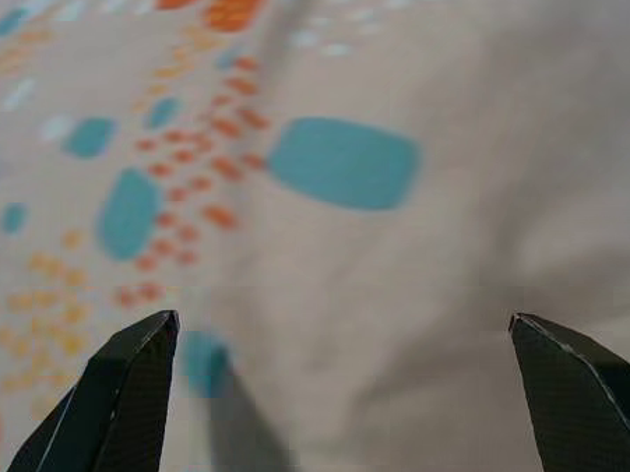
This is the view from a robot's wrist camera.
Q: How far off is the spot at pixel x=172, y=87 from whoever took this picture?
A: around 18.9 cm
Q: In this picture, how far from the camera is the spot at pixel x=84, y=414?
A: around 7.6 cm
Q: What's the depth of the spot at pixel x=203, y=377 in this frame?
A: around 13.0 cm
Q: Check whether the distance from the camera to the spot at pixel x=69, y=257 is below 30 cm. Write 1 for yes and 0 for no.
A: 1
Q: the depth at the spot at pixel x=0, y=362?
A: around 16.2 cm
